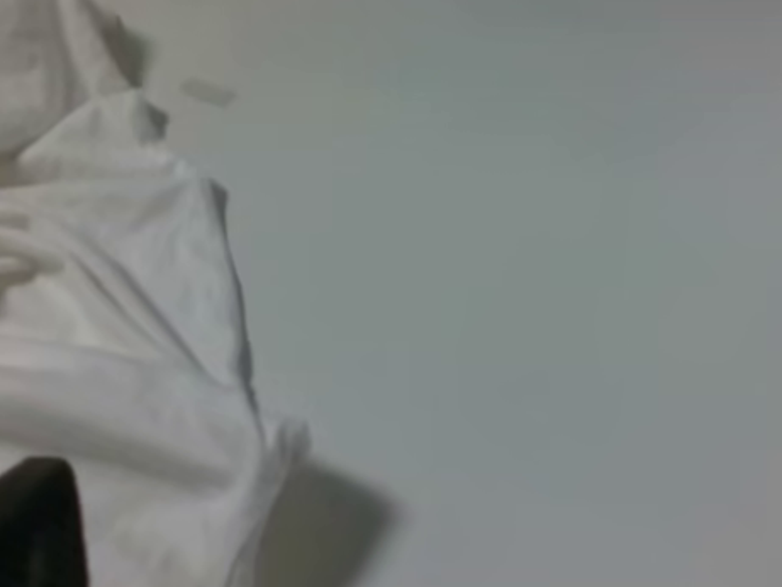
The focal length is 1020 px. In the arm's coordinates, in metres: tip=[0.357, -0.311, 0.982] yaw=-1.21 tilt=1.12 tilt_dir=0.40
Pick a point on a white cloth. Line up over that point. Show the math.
White cloth: pixel (70, 311)
Spot straight below the gripper: below the picture
Error right in the picture ≈ -0.175 m
Error up in the picture ≈ 0.217 m
Picture right, in the arm's axes = (cos(yaw), sin(yaw)) = (cos(-1.21), sin(-1.21)) = (0.353, -0.936)
Picture up, in the arm's axes = (-sin(yaw), cos(yaw)) = (0.936, 0.353)
Move = error right × picture right + error up × picture up = -0.175 × (0.353, -0.936) + 0.217 × (0.936, 0.353) = (0.141, 0.240) m
Goal = tip + move = (0.357, -0.311) + (0.141, 0.240) = (0.498, -0.071) m
Distance to move = √(0.141² + 0.240²) = 0.278 m
Already lined up (within 0.02 m)? 0.278 ≥ 0.02, so no
